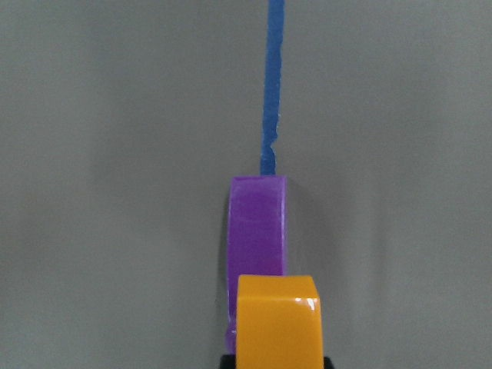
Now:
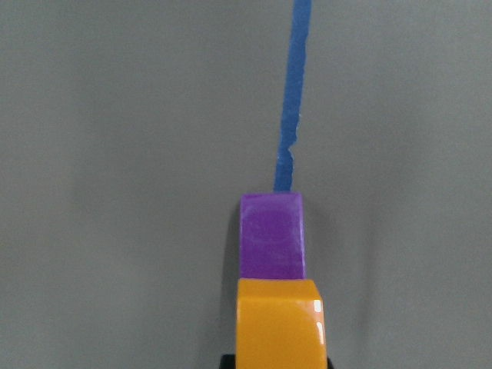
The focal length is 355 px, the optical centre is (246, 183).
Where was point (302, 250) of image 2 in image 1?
[280, 235]
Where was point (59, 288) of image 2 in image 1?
[79, 277]
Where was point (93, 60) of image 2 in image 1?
[96, 77]
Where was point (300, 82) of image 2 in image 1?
[277, 85]
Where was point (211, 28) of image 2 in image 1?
[196, 41]
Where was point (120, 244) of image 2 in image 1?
[128, 237]
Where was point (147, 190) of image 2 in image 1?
[148, 189]
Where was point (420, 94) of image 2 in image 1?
[388, 89]
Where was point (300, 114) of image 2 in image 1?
[279, 114]
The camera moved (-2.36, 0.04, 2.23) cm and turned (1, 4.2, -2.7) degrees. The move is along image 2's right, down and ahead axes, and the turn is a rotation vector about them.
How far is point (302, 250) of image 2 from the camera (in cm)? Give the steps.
In image 1: (280, 235)
Lens distortion: small
Corrected for the turn = (280, 235) rotated by (-1, -4.2, 2.7) degrees = (251, 242)
Parallax in x = 251 - 302 = -51 px
Pixels from centre = 251 - 246 = 5 px
Depth = (focal length · move right - pixels from centre · move ahead) / parallax = (355 · (-2.36) - 5 · 2.23) / (-51) = (-837.8 - 11.15) / (-51) = -848.95 / (-51) = 16.6 cm
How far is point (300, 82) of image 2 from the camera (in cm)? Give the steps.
In image 1: (277, 85)
Lens distortion: small
Corrected for the turn = (277, 85) rotated by (-1, -4.2, 2.7) degrees = (255, 93)
Parallax in x = 255 - 300 = -45 px
Pixels from centre = 255 - 246 = 9 px
Depth = (focal length · move right - pixels from centre · move ahead) / parallax = (355 · (-2.36) - 9 · 2.23) / (-45) = (-837.8 - 20.07) / (-45) = -857.87 / (-45) = 19.1 cm
